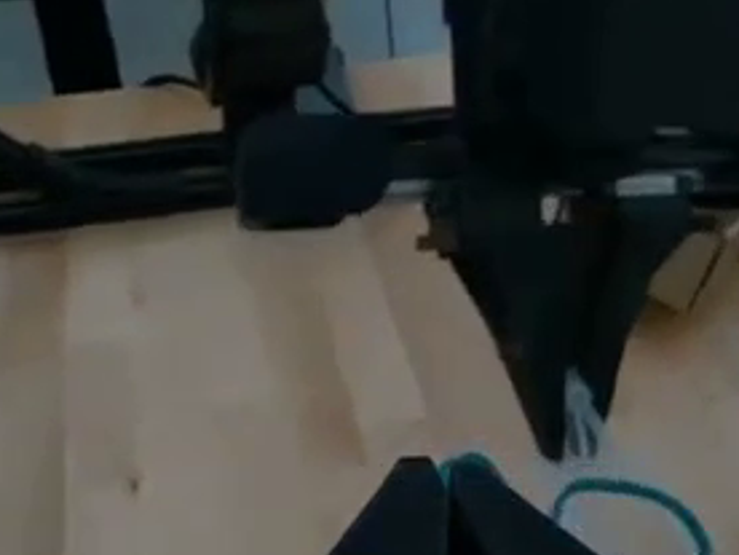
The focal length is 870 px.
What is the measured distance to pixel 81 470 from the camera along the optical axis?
0.490 m

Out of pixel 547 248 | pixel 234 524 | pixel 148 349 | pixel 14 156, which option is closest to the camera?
pixel 547 248

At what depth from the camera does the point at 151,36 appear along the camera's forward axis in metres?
2.278

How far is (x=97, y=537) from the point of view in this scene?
45.7cm

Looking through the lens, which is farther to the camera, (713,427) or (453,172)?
(713,427)

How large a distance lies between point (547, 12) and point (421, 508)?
0.156m

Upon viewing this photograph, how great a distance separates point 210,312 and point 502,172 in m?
0.376

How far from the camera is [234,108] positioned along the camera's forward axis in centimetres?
62.8

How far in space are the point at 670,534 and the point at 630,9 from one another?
36.0 centimetres

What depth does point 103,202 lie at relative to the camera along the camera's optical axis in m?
0.648

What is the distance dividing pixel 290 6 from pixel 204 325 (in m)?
0.215

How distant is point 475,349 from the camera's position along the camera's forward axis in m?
0.569

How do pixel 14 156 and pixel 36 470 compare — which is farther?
pixel 14 156

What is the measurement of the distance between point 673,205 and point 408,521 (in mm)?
192

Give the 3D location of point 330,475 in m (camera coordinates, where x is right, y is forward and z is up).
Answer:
(-0.023, 0.492, -0.114)

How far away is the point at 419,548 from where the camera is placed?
0.077 meters

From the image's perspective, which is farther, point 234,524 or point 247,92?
point 247,92

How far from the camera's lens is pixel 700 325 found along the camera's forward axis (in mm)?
589

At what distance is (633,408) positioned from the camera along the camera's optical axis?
1.756ft

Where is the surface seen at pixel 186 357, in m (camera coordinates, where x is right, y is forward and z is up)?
(-0.118, 0.556, -0.052)

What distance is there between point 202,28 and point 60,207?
0.556 ft

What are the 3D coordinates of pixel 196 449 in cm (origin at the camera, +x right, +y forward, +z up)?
(-10.2, 50.3, -10.1)

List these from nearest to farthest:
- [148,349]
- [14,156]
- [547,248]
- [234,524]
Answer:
[547,248] → [234,524] → [148,349] → [14,156]
